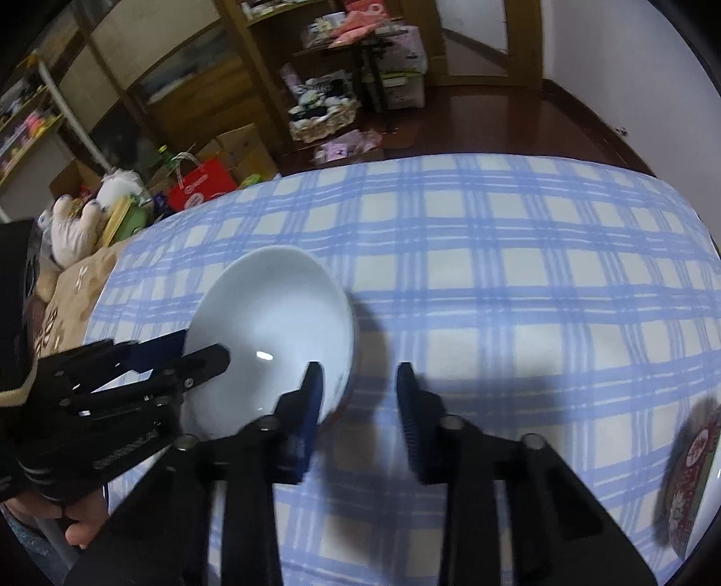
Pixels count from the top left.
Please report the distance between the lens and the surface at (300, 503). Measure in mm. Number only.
124

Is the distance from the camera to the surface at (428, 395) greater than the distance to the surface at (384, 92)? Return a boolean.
False

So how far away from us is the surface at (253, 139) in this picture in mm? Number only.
897

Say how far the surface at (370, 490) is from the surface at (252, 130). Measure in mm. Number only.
1156

